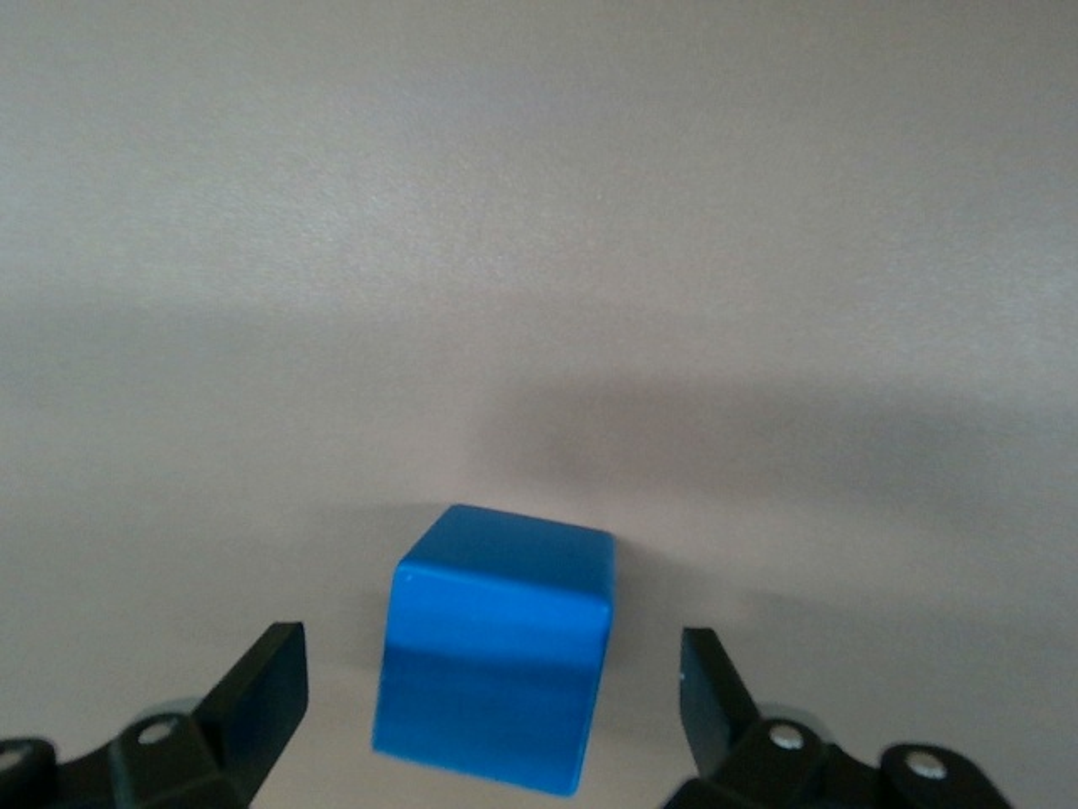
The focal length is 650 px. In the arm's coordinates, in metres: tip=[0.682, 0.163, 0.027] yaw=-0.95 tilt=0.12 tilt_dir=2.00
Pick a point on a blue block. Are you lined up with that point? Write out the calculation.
Blue block: pixel (502, 597)
Where the gripper would land: (500, 644)
Error right in the picture ~ 0.005 m
Error up in the picture ~ 0.020 m
Picture right, in the arm's axes = (cos(yaw), sin(yaw)) = (cos(-0.95), sin(-0.95)) = (0.582, -0.813)
Picture up, in the arm's axes = (-sin(yaw), cos(yaw)) = (0.813, 0.582)
Move = error right * picture right + error up * picture up = 0.005 * (0.582, -0.813) + 0.020 * (0.813, 0.582) = (0.019, 0.008) m
Target = tip + move = (0.682, 0.163) + (0.019, 0.008) = (0.701, 0.171) m
Distance to move = sqrt(0.019**2 + 0.008**2) = 0.021 m
Lined up (within 0.02 m)? 0.021 >= 0.02, so no
